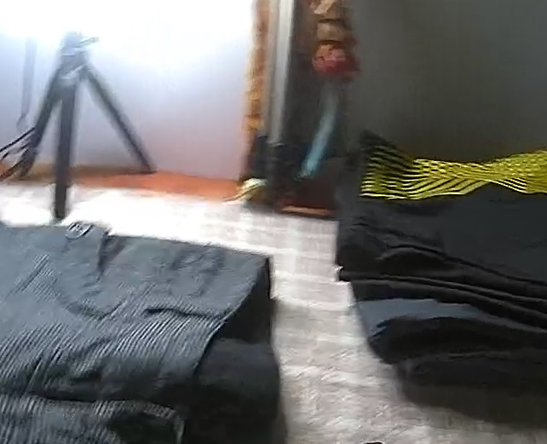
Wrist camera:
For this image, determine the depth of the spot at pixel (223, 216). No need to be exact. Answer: 20 in
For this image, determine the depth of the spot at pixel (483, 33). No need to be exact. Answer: 23 in
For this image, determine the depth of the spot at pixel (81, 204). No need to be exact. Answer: 20 in
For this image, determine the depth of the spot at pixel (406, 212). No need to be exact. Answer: 17 in
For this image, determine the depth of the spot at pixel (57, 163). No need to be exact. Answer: 20 in
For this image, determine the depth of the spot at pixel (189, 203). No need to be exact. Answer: 20 in
